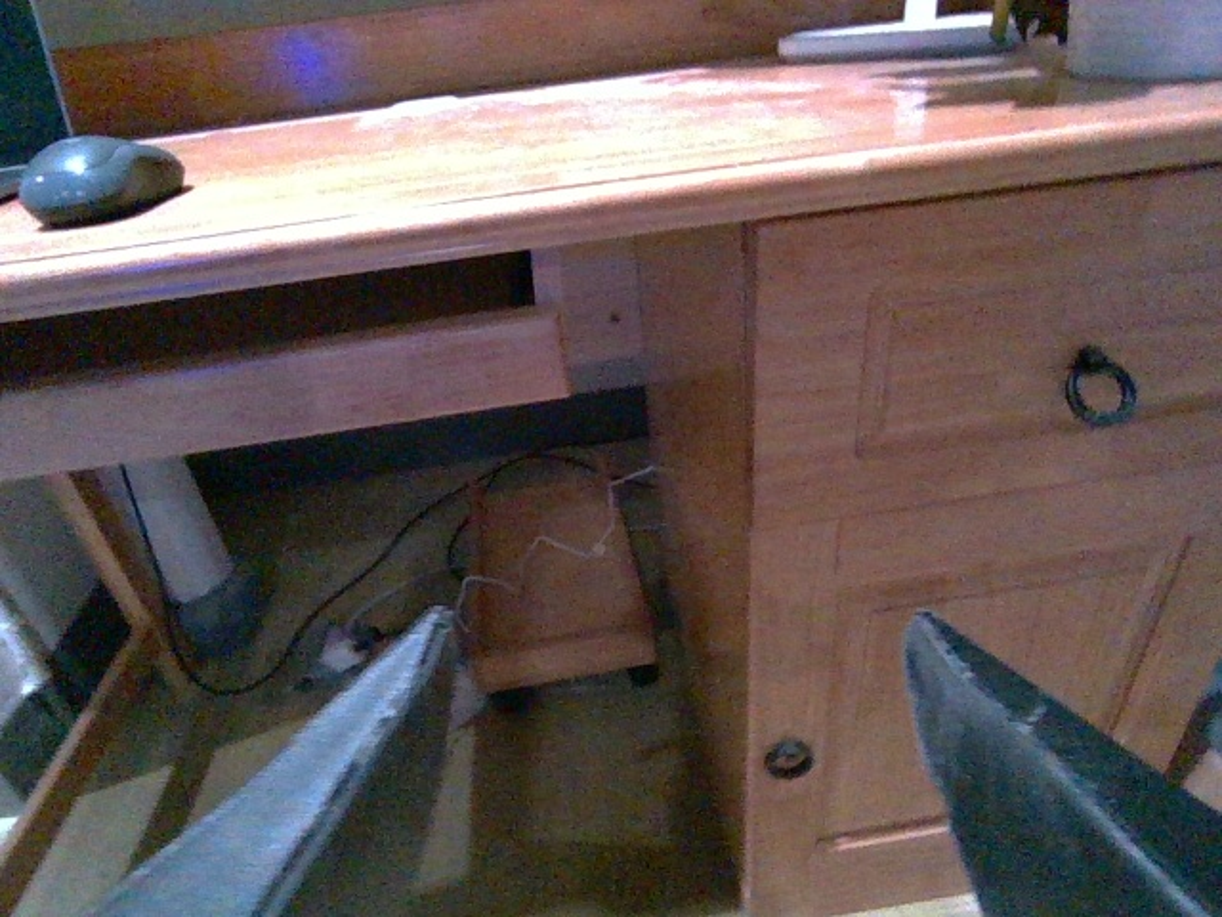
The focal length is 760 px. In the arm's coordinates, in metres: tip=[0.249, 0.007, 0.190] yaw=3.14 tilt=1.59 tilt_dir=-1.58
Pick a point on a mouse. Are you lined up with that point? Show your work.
Mouse: pixel (102, 176)
Going straight down, the gripper lands at: (675, 671)
Error right in the image ≈ -0.270 m
Error up in the image ≈ 0.339 m
Image right, in the arm's axes = (cos(yaw), sin(yaw)) = (cos(3.14), sin(3.14)) = (-1.000, 0.002)
Image up, in the arm's axes = (-sin(yaw), cos(yaw)) = (-0.002, -1.000)
Move = error right · image right + error up · image up = -0.270 · (-1.000, 0.002) + 0.339 · (-0.002, -1.000) = (0.269, -0.340) m
Goal = tip + move = (0.249, 0.007) + (0.269, -0.340) = (0.518, -0.333) m
Length of the move = √(0.269² + (-0.340)²) = 0.434 m
Lined up (within 0.02 m)? 0.434 ≥ 0.02, so no
